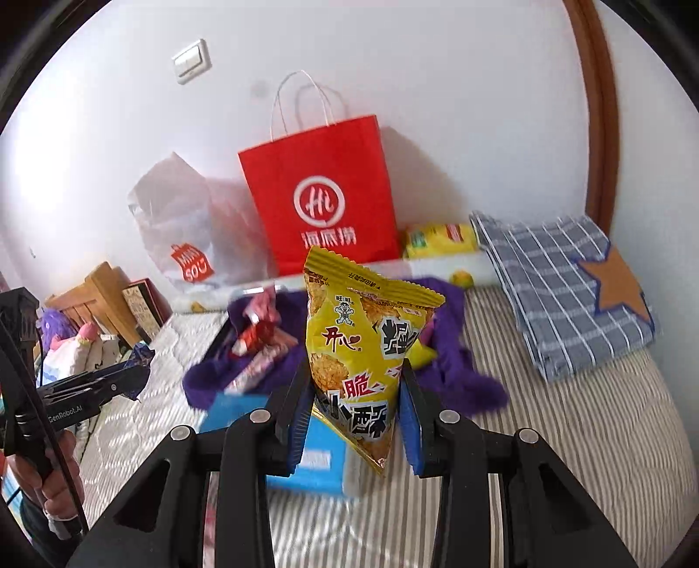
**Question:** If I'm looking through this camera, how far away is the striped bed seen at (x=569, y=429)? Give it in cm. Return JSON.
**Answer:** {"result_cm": 18.6}

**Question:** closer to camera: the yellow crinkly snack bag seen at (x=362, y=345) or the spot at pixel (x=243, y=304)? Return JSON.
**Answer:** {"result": "yellow crinkly snack bag seen at (x=362, y=345)"}

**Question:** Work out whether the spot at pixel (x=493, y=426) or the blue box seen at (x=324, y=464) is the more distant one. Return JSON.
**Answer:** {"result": "spot at pixel (x=493, y=426)"}

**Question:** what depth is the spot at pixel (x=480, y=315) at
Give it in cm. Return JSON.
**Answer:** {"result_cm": 35.5}

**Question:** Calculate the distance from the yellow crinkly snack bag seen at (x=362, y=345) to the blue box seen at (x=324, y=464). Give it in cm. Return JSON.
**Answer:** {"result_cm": 14.1}

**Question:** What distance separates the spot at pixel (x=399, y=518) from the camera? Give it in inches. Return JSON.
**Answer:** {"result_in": 6.7}

